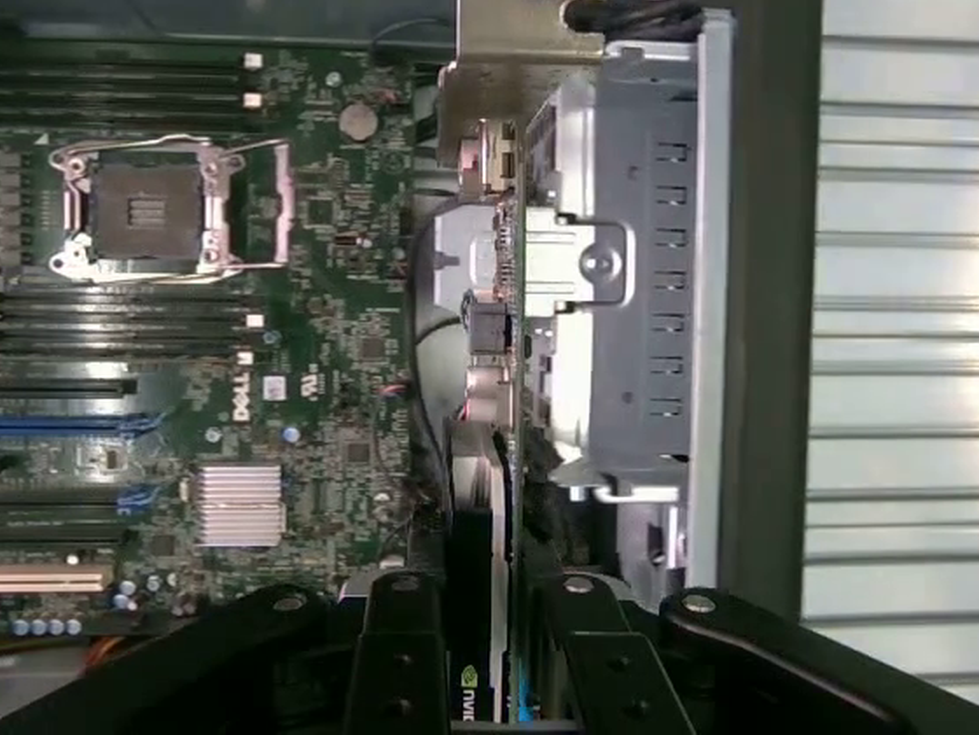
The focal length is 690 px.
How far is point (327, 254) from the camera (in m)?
0.38
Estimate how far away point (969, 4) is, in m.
0.38
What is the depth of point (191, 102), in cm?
36.7
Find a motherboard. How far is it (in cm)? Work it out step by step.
Position in the image: (147, 240)
Opposite edges: (152, 46), (152, 629)
Size in pixels = 629 − 46 = 583 px
Physical size ≈ 31.2 cm
Distance = focal length × physical size / size in pixels = 690 × 31.2 / 583 = 36.9 cm
